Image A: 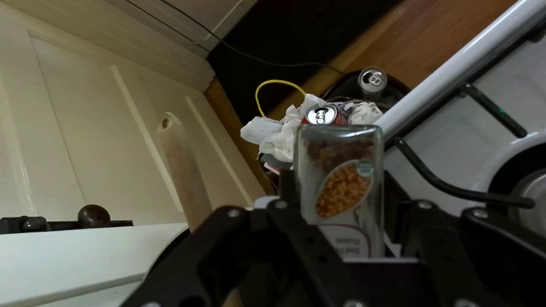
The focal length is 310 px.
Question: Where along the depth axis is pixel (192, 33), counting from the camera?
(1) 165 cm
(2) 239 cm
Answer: 1

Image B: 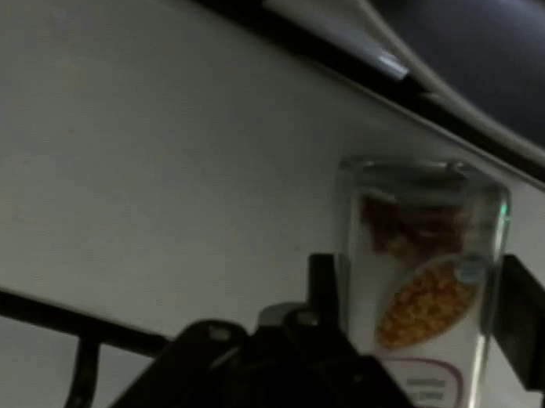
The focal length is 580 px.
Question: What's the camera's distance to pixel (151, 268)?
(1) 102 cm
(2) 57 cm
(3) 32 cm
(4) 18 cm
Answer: 4

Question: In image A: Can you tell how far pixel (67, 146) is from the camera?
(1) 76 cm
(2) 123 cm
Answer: 1

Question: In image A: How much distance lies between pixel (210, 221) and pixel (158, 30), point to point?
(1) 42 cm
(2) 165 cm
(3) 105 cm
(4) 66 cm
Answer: 2

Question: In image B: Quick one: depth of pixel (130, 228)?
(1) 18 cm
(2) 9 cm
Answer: 1

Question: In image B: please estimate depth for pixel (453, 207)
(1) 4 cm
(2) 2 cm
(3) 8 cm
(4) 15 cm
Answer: 4

